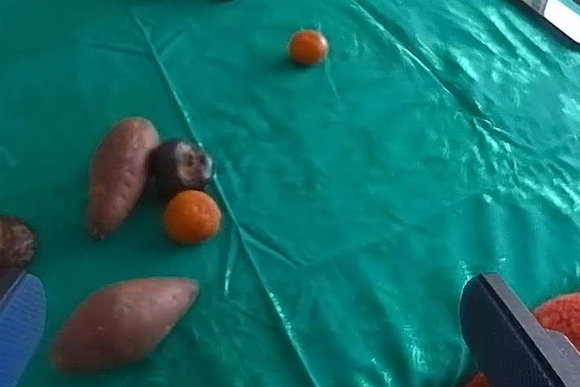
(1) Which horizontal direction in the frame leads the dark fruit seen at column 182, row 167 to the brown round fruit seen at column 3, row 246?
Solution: left
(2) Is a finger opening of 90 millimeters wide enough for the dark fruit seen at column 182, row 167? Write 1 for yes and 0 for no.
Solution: 1
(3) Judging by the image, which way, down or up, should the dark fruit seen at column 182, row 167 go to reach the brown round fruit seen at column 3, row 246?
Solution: down
